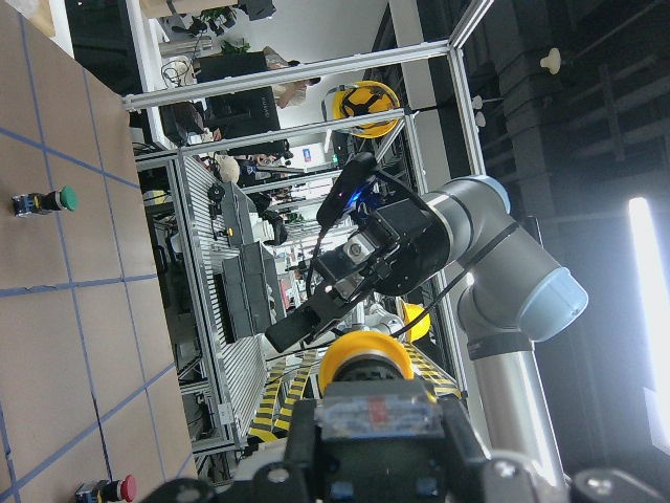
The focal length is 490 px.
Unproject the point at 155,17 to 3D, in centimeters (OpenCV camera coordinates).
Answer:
(-79.6, -102.9, 211.3)

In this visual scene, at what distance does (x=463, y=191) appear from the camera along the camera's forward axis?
0.540 m

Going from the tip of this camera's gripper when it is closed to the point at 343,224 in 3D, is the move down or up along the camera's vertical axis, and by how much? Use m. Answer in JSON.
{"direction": "up", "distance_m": 0.086}

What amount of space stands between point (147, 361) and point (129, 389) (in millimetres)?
134

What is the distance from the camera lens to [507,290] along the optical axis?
0.509 metres

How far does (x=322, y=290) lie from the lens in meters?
0.412

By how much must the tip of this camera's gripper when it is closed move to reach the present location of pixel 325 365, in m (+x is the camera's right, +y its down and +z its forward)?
(-0.018, -0.012, 0.038)

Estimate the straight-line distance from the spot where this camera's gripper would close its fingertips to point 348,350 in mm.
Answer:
41

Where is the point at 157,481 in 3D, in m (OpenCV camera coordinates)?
(-0.383, 0.485, 1.030)

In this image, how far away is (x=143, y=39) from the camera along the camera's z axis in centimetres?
195.2

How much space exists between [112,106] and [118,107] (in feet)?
0.145

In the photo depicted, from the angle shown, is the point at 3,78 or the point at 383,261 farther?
the point at 3,78

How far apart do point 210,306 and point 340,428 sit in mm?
1816

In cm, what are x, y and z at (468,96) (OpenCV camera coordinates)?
(36.3, -43.5, 135.2)

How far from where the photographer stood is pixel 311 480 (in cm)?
12.1

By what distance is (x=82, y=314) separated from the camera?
2.781ft

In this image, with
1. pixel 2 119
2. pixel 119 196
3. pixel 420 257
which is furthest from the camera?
pixel 119 196

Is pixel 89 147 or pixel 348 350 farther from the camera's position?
pixel 89 147

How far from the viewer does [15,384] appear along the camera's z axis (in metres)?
0.628

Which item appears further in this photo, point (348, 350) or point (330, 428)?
point (348, 350)

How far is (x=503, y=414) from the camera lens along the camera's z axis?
57.6 cm

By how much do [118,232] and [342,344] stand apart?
1020mm

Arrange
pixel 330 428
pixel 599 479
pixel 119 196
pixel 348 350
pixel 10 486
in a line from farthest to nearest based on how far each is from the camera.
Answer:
pixel 119 196 > pixel 10 486 > pixel 348 350 > pixel 330 428 > pixel 599 479

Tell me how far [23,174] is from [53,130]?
164 mm

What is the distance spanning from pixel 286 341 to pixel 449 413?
302 millimetres

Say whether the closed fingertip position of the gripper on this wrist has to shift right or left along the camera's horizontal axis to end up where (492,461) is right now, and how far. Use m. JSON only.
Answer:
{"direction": "right", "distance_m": 0.024}

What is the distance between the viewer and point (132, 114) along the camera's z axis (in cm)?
174.7
